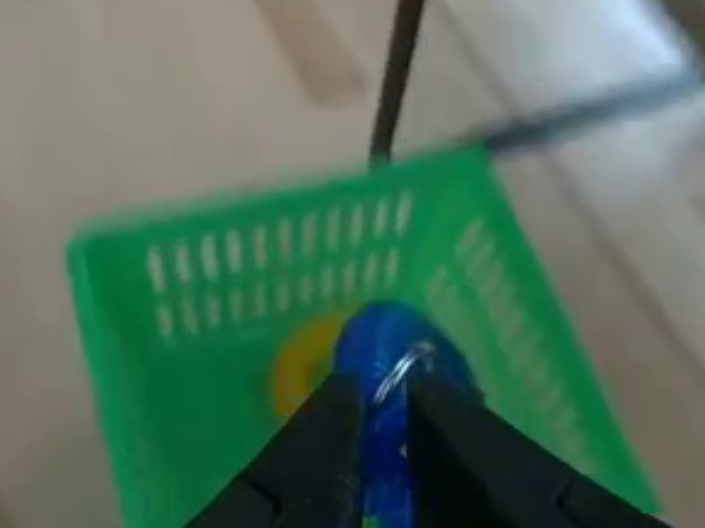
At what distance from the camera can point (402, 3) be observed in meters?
0.215

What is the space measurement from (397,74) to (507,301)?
0.075m

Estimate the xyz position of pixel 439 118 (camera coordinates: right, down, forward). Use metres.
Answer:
(0.032, -0.054, 0.299)

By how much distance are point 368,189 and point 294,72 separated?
0.105m

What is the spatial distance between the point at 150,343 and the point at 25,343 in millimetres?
40

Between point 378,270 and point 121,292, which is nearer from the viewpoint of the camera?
point 121,292

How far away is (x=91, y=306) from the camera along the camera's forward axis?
0.597 feet

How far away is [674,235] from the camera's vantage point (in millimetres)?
287

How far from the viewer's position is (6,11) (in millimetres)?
295

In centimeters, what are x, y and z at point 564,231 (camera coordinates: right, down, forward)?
(7.4, -1.1, 28.2)

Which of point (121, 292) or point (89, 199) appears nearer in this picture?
point (121, 292)

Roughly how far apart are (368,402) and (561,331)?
10.5 centimetres

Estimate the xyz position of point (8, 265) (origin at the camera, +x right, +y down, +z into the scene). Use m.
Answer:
(-0.108, 0.000, 0.246)

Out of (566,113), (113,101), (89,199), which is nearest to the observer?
(89,199)

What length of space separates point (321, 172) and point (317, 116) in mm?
25

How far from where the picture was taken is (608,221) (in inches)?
11.28

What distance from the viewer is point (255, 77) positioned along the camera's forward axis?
0.297m

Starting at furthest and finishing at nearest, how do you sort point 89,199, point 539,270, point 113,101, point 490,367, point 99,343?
point 113,101 → point 89,199 → point 490,367 → point 539,270 → point 99,343

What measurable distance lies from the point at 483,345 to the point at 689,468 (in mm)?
79

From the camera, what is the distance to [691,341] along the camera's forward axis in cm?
26.7

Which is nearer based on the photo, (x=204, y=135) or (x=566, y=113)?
(x=204, y=135)

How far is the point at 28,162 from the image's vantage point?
0.869 ft

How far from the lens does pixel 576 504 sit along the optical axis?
69mm
